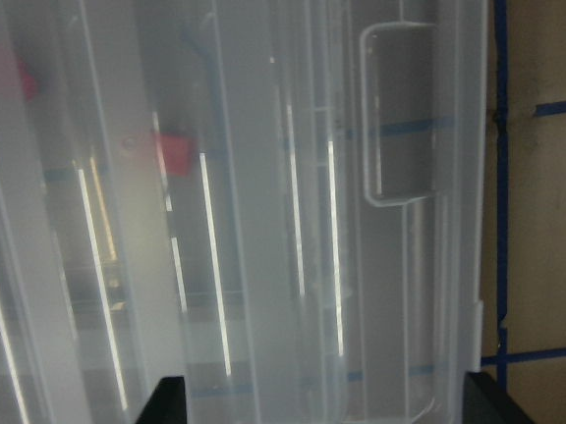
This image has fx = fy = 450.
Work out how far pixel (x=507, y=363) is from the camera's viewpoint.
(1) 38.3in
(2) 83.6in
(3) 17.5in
(3) 17.5in

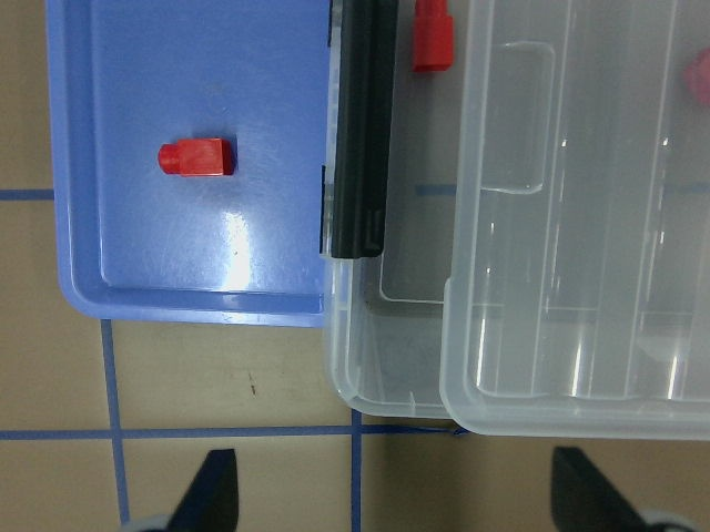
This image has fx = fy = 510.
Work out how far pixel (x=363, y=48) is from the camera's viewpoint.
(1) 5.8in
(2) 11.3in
(2) 11.3in

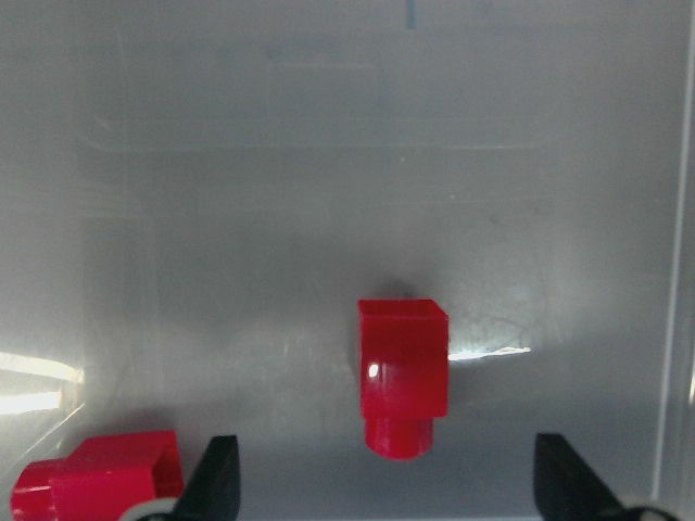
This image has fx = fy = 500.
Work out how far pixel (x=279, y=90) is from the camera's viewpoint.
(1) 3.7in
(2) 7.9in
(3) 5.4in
(2) 7.9in

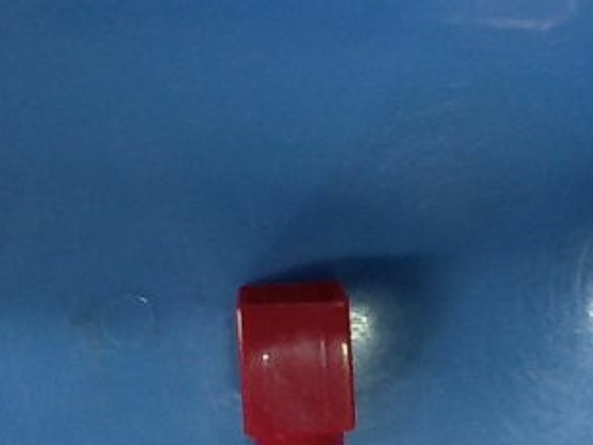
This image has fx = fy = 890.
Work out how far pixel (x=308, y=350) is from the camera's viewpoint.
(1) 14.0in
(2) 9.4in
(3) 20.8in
(2) 9.4in

